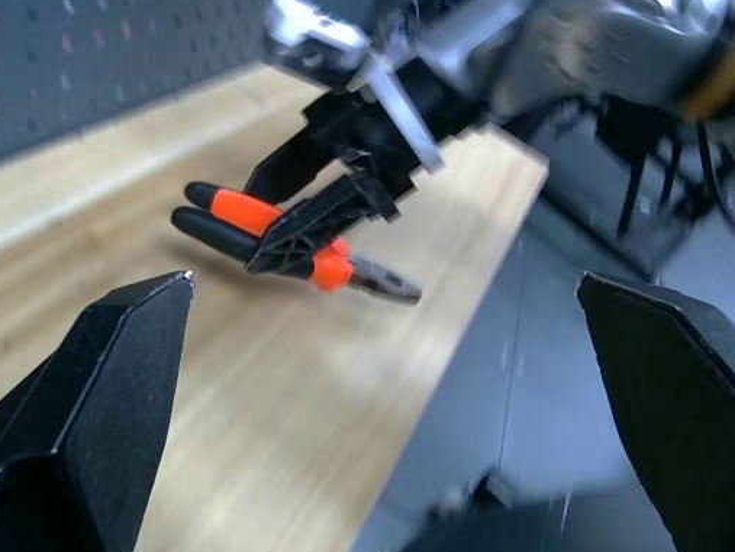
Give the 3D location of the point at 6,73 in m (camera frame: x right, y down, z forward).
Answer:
(-0.199, -0.112, 0.300)

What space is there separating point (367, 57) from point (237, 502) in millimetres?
215

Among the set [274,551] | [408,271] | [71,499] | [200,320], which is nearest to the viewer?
[71,499]

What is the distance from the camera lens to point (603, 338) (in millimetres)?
102

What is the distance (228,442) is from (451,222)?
26.9cm

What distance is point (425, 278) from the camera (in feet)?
1.311

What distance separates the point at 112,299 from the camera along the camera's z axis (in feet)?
0.268

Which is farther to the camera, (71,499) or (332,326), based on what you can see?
(332,326)

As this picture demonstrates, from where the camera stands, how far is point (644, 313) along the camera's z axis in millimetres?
88

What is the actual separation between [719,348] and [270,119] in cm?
44.3

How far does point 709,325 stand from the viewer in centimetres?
7.9

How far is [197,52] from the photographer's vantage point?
0.445 meters

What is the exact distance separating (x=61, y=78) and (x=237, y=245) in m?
0.160

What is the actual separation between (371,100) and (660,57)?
13.0 centimetres

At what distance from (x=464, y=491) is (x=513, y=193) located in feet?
2.081

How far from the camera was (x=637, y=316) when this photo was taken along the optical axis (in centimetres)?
9.1

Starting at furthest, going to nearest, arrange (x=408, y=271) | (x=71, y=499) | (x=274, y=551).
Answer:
(x=408, y=271), (x=274, y=551), (x=71, y=499)

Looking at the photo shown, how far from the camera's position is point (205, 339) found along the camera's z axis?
29.8cm

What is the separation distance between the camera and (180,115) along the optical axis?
435 millimetres

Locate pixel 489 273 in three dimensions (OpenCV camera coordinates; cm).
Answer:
(8.9, -0.2, 42.8)

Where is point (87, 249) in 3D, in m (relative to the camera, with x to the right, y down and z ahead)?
(-0.157, -0.015, 0.313)

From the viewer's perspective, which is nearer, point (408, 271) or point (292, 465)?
point (292, 465)

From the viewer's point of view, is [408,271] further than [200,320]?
Yes
